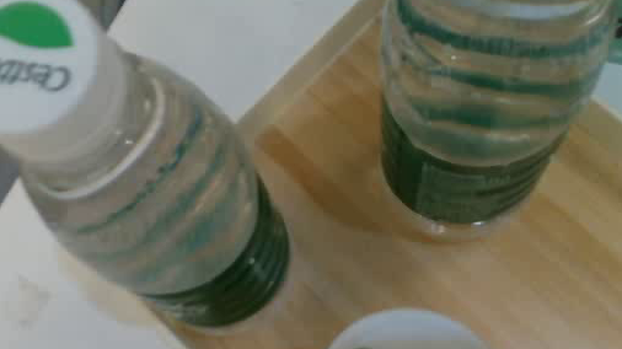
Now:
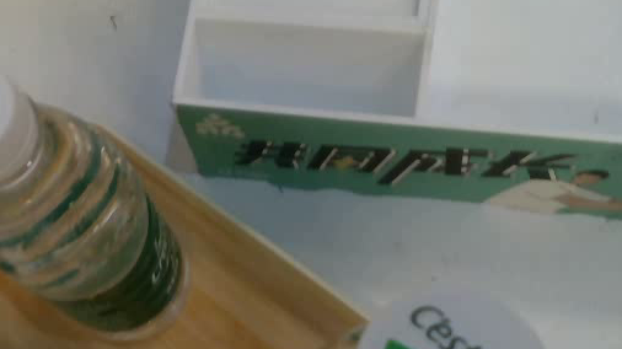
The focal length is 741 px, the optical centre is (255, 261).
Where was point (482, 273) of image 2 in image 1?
out of view
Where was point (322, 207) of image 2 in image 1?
out of view
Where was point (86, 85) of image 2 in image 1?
out of view
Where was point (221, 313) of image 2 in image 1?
[562, 219]
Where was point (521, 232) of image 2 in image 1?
out of view
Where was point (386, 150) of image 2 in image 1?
out of view
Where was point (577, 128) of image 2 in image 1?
out of view
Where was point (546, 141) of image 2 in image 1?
out of view
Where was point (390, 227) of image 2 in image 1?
out of view
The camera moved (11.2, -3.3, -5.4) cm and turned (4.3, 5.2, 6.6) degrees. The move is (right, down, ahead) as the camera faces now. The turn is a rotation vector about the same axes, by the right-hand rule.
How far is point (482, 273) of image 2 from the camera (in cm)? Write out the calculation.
Same point in image 1: out of view, so can't triangulate
Estimated depth ≈ 36.4 cm
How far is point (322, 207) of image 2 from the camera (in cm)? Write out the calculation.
Same point in image 1: out of view, so can't triangulate
Estimated depth ≈ 38.4 cm
